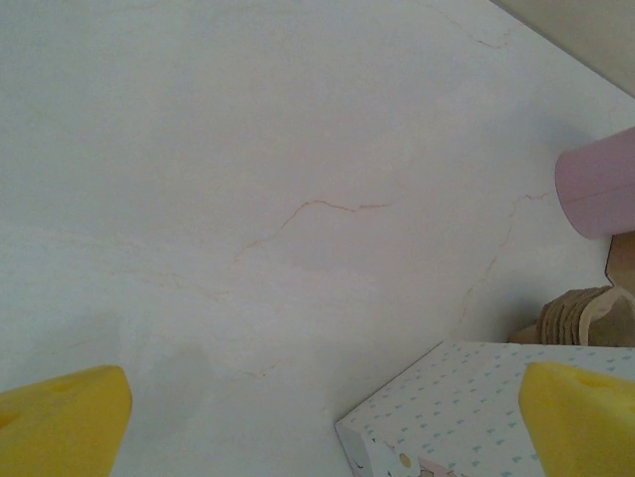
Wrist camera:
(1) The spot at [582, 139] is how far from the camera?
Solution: It's about 48 centimetres away.
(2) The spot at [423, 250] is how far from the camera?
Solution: It's about 30 centimetres away.
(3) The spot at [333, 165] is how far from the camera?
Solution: It's about 28 centimetres away.
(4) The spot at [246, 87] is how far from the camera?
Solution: It's about 26 centimetres away.
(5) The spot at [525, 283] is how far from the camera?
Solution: It's about 36 centimetres away.
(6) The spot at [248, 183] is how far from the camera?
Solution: It's about 24 centimetres away.
